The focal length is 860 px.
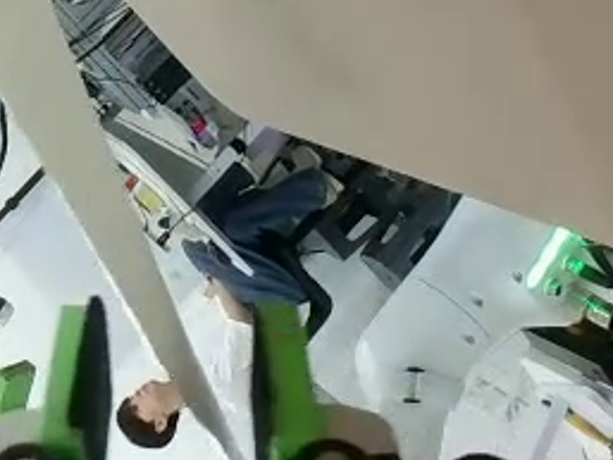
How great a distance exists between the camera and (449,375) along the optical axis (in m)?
0.793

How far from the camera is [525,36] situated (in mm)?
356

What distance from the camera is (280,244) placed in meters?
3.521

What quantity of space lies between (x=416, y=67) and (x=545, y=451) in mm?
929

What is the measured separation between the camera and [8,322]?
303.6cm

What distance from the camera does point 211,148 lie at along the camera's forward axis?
282.6 centimetres

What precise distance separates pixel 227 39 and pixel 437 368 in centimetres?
35.3

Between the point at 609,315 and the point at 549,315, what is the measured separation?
62mm

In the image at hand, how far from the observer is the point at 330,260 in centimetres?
380.7

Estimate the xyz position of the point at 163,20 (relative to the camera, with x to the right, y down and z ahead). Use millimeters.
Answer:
(-128, -189, 757)

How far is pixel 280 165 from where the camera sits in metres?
3.526

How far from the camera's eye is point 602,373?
100.9cm

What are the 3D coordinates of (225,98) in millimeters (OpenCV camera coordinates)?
(-78, -126, 828)

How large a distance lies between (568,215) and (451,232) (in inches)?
14.69

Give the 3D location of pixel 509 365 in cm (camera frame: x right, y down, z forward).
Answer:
(29.1, 19.7, 121.4)

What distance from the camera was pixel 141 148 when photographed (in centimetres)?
268.2

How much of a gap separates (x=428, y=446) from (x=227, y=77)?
0.387 m

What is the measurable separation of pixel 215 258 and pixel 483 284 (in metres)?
2.080
